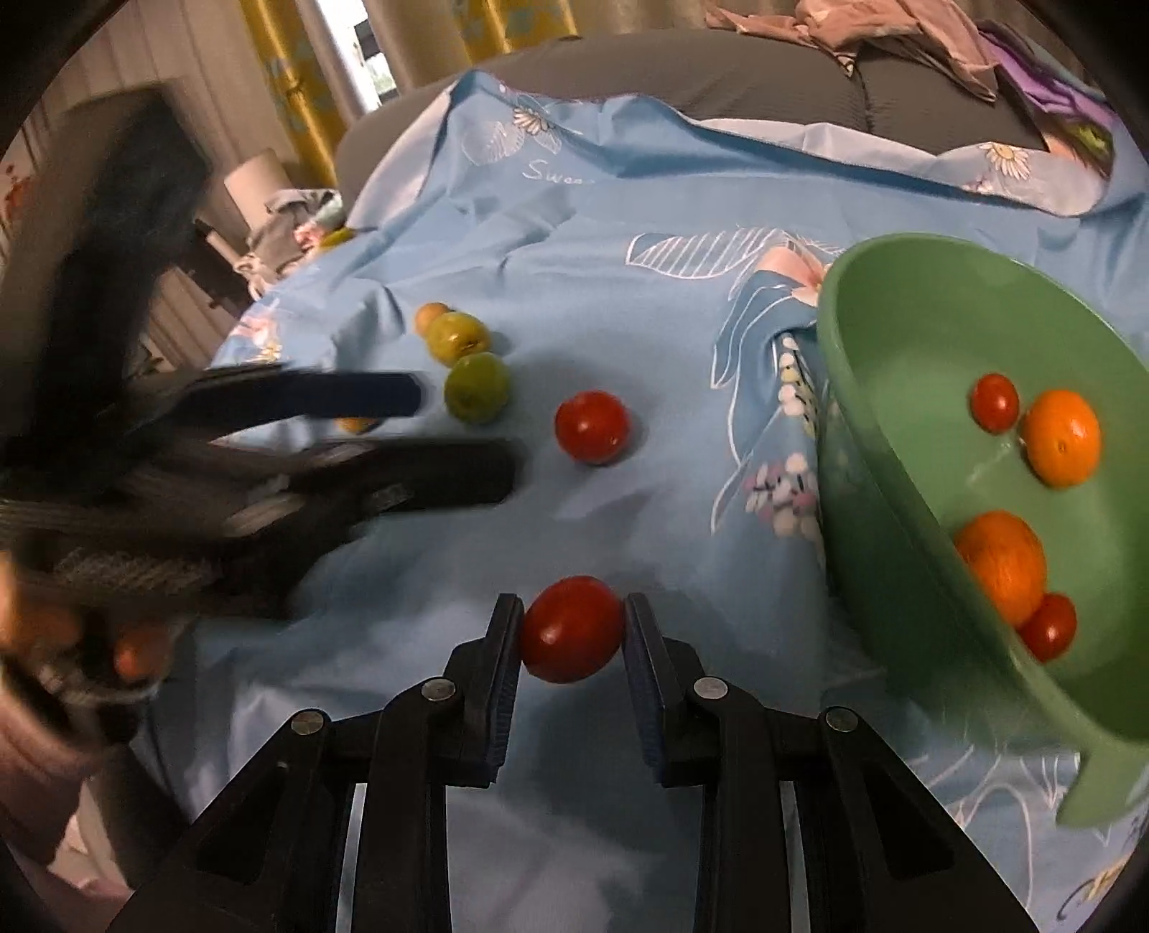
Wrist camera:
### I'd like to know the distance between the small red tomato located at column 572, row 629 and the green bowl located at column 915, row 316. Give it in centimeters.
18.7 cm

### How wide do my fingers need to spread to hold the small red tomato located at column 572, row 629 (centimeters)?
2.9 cm

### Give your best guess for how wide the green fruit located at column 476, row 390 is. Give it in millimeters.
32 mm

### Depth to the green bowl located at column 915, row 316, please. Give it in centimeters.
13.6 cm

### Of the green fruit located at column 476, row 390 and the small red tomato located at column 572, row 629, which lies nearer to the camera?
The small red tomato

